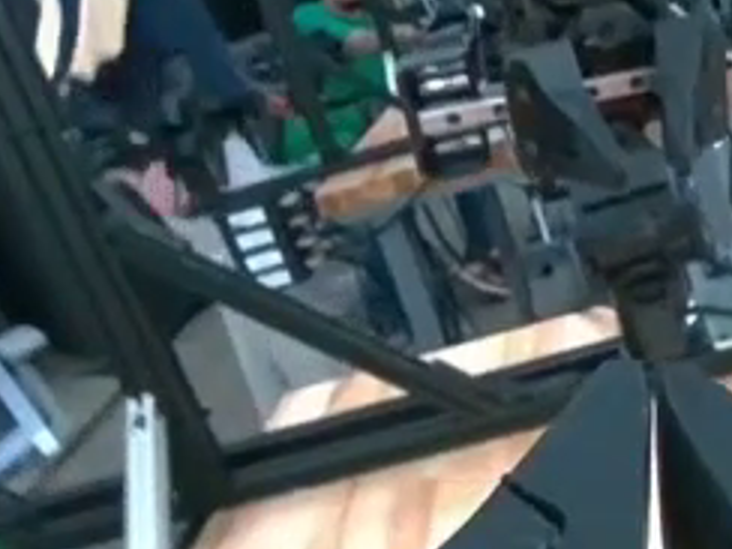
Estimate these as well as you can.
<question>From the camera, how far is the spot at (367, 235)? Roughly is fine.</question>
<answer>183cm</answer>
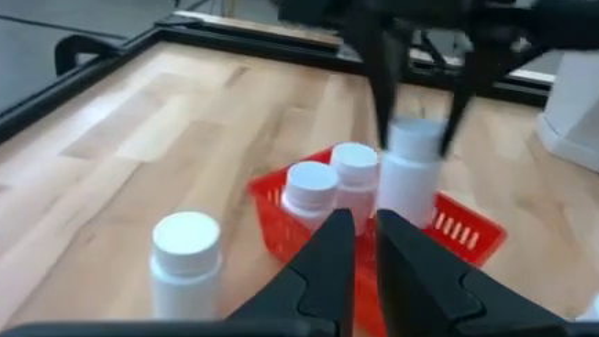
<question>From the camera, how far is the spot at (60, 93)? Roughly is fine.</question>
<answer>50cm</answer>
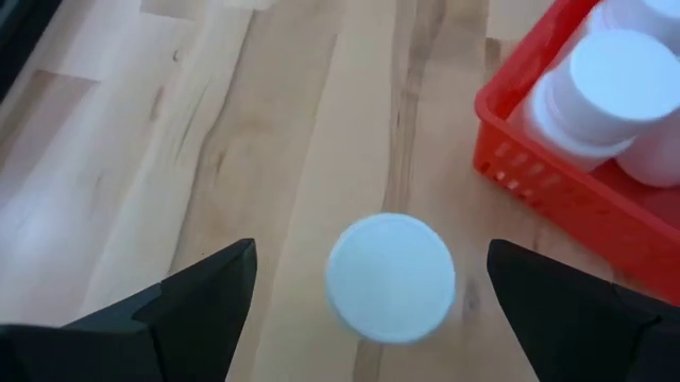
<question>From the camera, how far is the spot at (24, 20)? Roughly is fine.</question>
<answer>21cm</answer>
